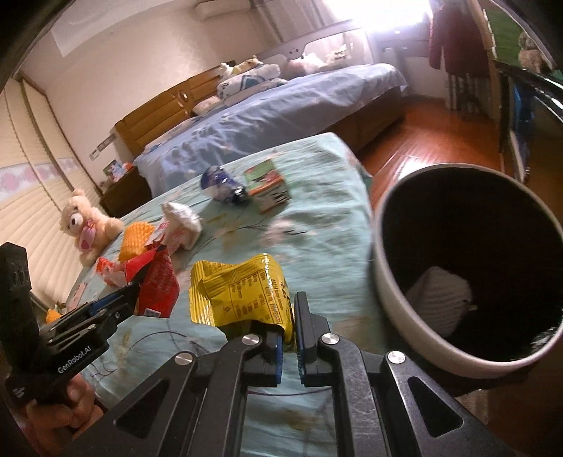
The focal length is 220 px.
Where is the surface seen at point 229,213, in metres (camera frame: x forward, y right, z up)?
(0.306, -0.080, 0.040)

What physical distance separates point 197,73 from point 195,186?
2688mm

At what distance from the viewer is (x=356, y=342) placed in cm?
13.1

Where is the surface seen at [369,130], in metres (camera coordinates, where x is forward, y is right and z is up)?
(1.132, 0.521, 0.682)

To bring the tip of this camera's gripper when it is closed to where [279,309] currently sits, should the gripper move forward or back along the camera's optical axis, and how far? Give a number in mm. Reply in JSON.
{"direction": "back", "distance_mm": 37}

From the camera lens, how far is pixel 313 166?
30.8 centimetres

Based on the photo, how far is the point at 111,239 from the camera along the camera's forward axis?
49.3cm

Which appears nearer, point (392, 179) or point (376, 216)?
point (376, 216)

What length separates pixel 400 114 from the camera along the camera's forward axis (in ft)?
4.349

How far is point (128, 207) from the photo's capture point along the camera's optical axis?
184.3 centimetres

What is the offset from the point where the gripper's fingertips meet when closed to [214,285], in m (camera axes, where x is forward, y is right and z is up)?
(-0.023, -0.038, 0.014)

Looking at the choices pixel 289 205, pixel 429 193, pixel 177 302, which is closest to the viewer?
pixel 429 193

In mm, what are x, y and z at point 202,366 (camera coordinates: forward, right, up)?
(65, -30, -45)

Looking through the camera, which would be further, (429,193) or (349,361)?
(429,193)

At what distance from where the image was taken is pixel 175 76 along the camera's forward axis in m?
1.819

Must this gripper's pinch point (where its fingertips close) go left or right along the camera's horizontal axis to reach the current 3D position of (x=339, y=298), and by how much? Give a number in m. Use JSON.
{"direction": "right", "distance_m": 0.041}

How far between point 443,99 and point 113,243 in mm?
2827

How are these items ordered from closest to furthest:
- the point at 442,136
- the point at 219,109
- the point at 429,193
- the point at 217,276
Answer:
the point at 217,276 < the point at 429,193 < the point at 442,136 < the point at 219,109

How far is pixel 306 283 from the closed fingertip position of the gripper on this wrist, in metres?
0.054

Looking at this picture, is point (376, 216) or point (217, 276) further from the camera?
point (376, 216)

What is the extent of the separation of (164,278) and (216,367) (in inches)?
5.16

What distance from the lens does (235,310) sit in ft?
0.310

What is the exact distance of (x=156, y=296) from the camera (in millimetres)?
163

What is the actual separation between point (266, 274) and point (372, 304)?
0.090m

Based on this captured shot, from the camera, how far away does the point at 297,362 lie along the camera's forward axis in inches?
5.33

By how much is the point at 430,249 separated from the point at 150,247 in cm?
37.9

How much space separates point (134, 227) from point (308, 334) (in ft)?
1.167
